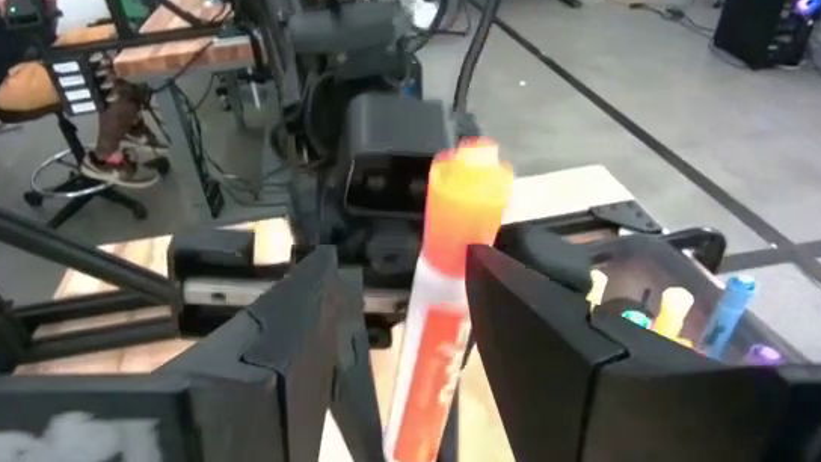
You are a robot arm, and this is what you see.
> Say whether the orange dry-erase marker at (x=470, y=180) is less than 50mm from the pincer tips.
Yep
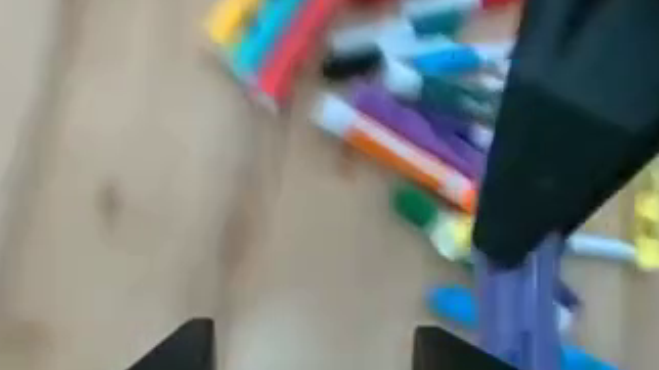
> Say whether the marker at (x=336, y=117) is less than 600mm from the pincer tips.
Yep
